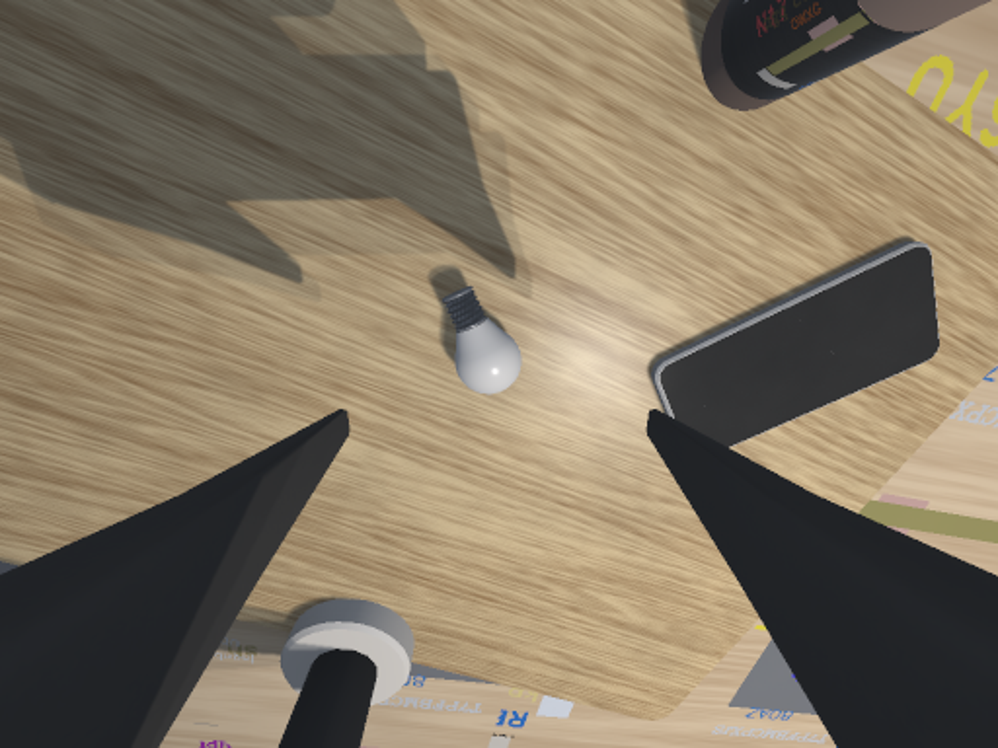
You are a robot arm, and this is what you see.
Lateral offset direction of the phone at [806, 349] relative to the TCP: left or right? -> Right.
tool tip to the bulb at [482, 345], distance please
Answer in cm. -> 6.2 cm.
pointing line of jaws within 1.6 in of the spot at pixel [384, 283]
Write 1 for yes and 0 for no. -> 0
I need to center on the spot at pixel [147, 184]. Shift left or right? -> Left.
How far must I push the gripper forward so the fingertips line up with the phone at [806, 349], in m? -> 0.089 m.
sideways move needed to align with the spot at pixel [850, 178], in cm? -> 17.2 cm right.
